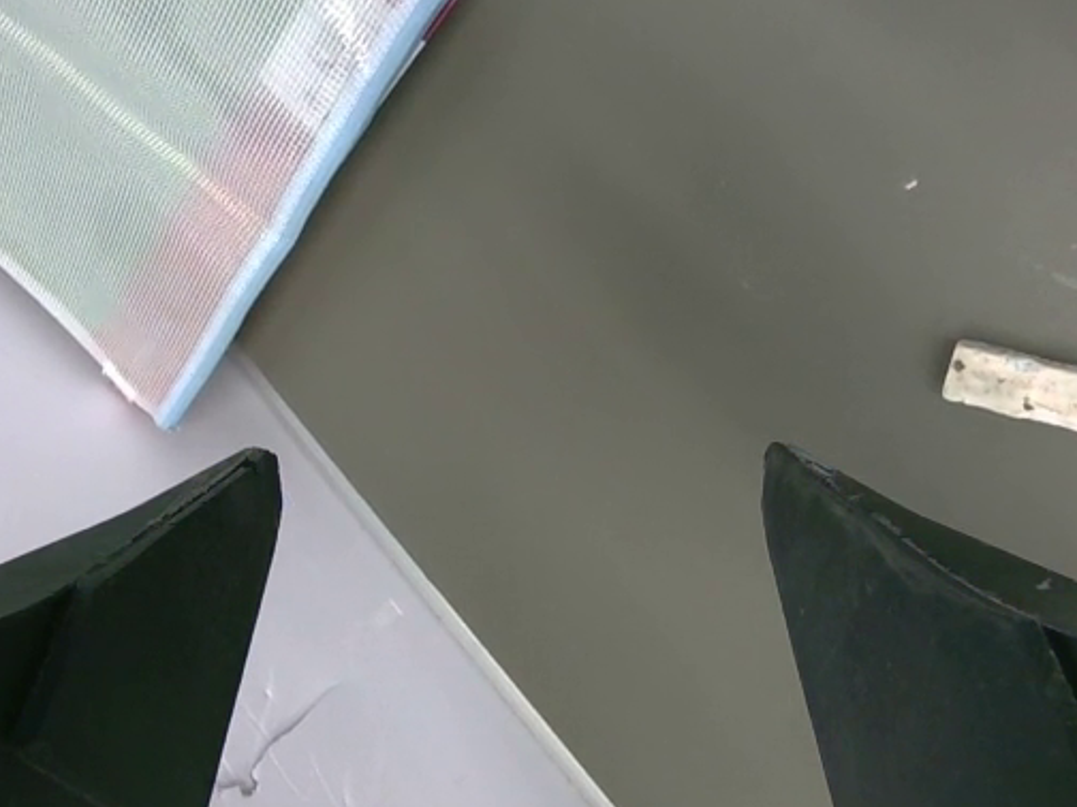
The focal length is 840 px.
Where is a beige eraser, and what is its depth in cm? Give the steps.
Location: (1016, 385)
Edge pixels: (1034, 419), (1049, 361)
Apparent size = sqrt((1049 - 1034)**2 + (419 - 361)**2) = 60 px
Real size ~ 2.0 cm
Depth = focal length * real size / apparent size = 840 * 2.0 / 60 = 28.0 cm
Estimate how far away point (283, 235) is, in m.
0.402
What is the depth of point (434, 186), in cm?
38.8
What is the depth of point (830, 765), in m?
0.117
